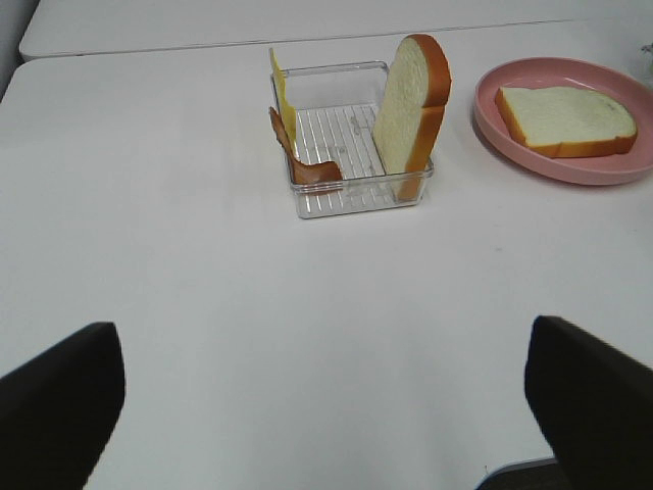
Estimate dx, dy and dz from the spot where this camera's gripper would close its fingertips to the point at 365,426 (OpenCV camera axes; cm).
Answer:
(2.9, 11.0, 23.1)

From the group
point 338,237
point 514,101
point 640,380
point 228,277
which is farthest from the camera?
point 514,101

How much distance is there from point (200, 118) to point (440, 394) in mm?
395

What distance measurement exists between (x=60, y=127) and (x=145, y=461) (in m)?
0.391

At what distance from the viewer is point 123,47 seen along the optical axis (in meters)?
0.677

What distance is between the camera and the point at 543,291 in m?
0.430

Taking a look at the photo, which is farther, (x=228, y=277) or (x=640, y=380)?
(x=228, y=277)

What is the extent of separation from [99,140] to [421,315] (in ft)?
1.279

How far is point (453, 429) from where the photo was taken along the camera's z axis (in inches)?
13.84

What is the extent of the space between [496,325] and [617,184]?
23.0 cm

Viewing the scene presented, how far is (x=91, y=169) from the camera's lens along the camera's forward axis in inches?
20.49

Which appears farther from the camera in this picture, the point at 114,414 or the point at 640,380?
the point at 114,414

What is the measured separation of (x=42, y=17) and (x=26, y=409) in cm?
80.3

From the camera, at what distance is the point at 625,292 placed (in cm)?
43.0

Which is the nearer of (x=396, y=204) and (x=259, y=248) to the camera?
(x=259, y=248)

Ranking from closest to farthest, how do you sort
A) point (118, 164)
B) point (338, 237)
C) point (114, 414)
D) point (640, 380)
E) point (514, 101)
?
point (640, 380) < point (114, 414) < point (338, 237) < point (118, 164) < point (514, 101)

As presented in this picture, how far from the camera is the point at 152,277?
433 millimetres

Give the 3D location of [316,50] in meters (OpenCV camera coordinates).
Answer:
(-0.011, -0.233, 0.683)

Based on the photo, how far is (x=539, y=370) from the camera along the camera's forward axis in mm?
116

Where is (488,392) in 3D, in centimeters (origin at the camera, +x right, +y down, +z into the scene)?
(11.9, 12.4, 36.9)

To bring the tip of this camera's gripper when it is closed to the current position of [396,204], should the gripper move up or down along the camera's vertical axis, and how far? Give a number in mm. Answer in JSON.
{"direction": "up", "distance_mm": 49}

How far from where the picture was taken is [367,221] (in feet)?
1.575

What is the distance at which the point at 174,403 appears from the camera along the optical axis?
0.361 m

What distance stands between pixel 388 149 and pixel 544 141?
0.161m

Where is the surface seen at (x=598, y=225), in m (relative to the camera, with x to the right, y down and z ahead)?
(0.259, 0.002, 0.480)

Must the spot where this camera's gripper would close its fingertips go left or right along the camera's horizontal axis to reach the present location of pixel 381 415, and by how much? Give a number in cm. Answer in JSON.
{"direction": "right", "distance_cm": 4.0}

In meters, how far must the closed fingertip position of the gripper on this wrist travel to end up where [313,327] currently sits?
0.287
